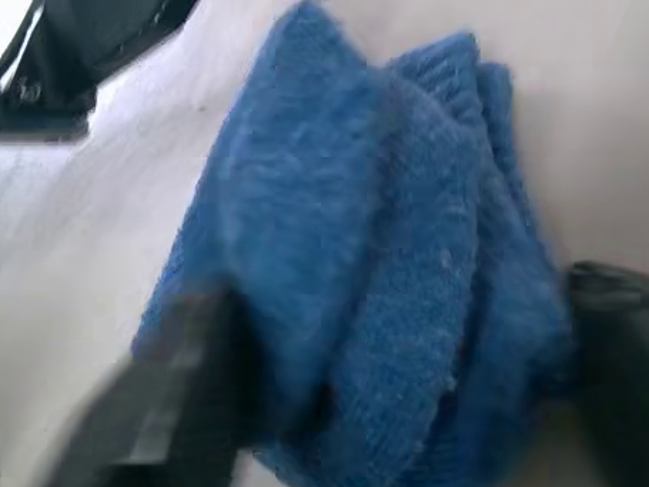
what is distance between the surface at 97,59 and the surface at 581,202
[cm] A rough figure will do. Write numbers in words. Twelve centimetres.
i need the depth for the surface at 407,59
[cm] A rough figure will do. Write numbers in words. Eleven centimetres.
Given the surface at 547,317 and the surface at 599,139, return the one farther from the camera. The surface at 599,139.
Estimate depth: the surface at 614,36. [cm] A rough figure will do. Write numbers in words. Eleven centimetres.
